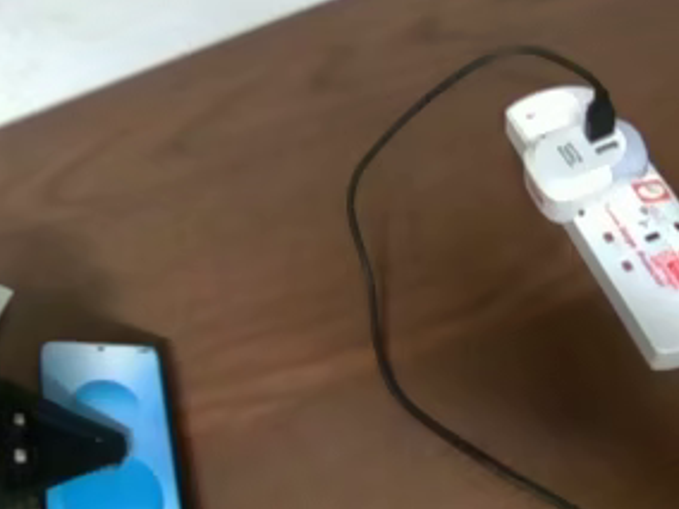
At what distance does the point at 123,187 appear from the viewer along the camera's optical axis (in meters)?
0.61

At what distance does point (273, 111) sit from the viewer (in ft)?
2.04

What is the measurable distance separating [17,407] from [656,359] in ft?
1.12

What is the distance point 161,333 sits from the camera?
1.743ft

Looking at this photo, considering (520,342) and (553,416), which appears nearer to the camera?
(553,416)

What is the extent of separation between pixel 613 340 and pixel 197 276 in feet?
0.92

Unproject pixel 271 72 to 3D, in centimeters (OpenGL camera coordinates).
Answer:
(-5.7, 15.2, -64.8)

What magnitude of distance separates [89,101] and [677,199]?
0.48m

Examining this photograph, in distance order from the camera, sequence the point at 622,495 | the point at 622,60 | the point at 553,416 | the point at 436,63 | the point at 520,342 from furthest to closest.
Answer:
the point at 436,63
the point at 622,60
the point at 520,342
the point at 553,416
the point at 622,495

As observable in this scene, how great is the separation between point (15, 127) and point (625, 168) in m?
0.51

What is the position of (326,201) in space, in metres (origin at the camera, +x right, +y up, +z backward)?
(-0.009, 0.038, -0.560)

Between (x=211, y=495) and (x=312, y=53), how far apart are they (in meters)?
0.37

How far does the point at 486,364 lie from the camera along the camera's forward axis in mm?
466

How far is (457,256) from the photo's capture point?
511mm

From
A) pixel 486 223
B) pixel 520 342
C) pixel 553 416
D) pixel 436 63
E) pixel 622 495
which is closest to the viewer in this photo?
pixel 622 495

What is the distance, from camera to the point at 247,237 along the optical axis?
0.56m

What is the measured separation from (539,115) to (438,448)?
0.23 metres

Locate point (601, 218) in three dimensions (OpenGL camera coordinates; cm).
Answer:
(16.0, 2.2, -47.4)

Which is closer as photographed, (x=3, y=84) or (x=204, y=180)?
(x=204, y=180)

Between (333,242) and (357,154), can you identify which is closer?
(333,242)

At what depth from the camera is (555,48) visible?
1.943ft

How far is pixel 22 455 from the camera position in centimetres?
38.8

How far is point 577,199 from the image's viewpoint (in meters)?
0.46
